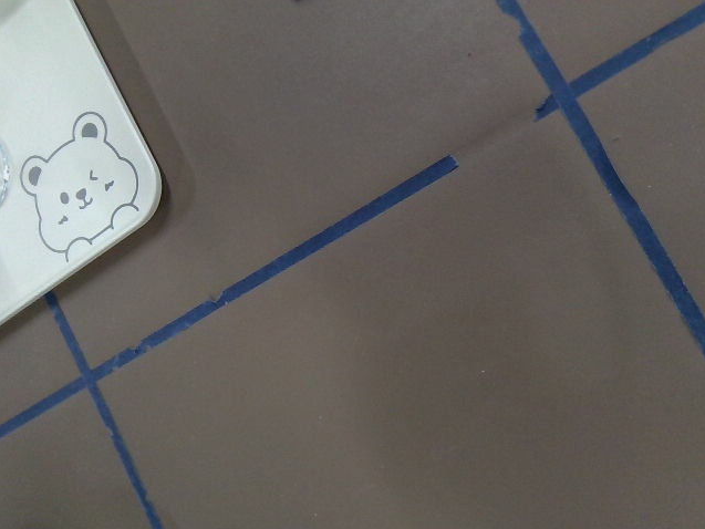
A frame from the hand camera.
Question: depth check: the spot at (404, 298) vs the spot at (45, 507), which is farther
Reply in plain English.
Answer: Between the spot at (404, 298) and the spot at (45, 507), the more distant from the lens is the spot at (45, 507).

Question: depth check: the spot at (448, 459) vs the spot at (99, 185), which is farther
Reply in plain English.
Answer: Between the spot at (448, 459) and the spot at (99, 185), the more distant from the lens is the spot at (99, 185).

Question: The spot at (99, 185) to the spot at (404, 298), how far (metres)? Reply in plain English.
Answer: The distance of the spot at (99, 185) from the spot at (404, 298) is about 0.249 m.

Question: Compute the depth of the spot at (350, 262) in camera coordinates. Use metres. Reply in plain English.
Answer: From the viewpoint of this photo, the spot at (350, 262) is 0.342 m away.

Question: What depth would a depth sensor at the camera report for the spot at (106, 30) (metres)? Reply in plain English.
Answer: The picture puts the spot at (106, 30) at a depth of 0.388 m.

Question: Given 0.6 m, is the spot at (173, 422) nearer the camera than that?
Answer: Yes.

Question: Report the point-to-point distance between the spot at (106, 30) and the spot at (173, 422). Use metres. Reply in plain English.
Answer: A straight line from the spot at (106, 30) to the spot at (173, 422) would be 0.301 m long.

